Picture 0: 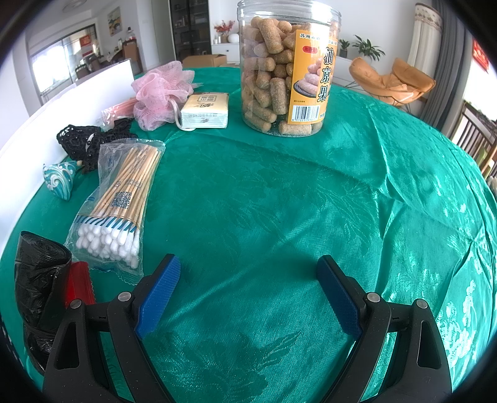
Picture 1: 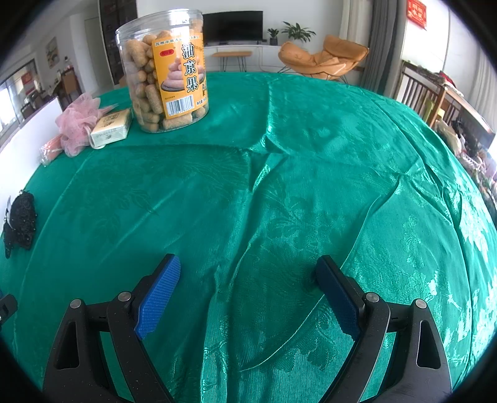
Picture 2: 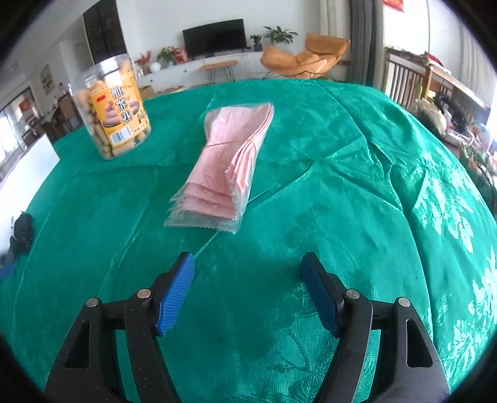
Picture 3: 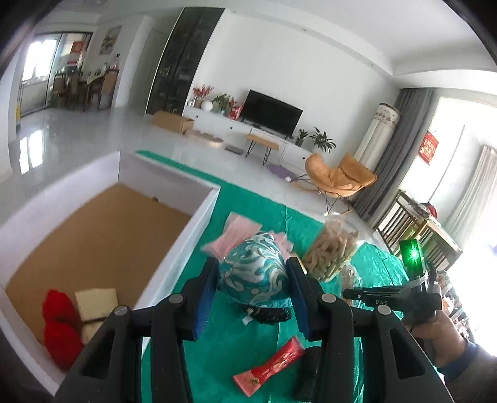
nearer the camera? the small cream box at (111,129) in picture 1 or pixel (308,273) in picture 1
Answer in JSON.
{"answer": "pixel (308,273) in picture 1"}
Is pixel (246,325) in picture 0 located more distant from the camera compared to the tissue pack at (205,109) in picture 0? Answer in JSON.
{"answer": false}
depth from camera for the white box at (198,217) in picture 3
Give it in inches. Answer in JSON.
{"answer_in": 13.1}
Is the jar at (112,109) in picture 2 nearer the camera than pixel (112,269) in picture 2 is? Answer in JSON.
{"answer": false}
